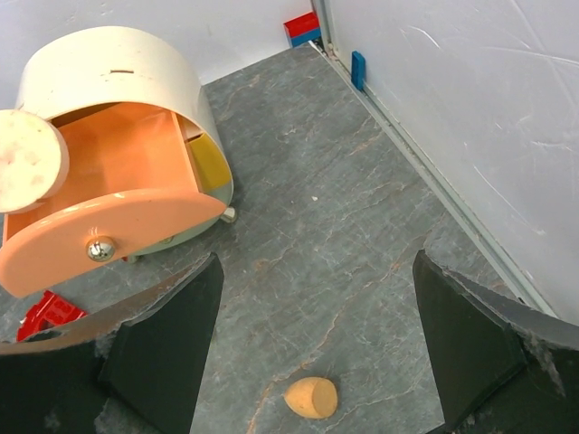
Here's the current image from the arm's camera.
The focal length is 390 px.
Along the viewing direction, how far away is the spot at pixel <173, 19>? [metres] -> 0.714 metres
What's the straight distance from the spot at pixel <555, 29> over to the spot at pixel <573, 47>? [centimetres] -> 2.0 centimetres
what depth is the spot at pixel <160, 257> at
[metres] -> 0.584 metres
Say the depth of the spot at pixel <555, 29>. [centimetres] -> 27.6 centimetres
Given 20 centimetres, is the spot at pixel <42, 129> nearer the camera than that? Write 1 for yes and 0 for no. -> 0
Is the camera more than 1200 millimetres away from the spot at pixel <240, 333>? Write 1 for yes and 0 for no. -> 0
